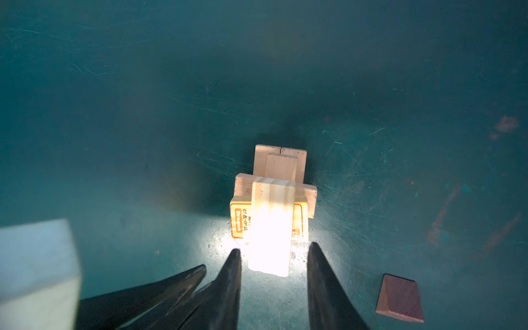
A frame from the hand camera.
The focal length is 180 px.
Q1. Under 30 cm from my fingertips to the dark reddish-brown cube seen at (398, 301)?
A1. Yep

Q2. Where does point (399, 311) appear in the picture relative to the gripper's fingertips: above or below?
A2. Below

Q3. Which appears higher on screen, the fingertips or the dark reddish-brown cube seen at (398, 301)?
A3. The fingertips

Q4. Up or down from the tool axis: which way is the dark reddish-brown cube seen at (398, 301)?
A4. Down

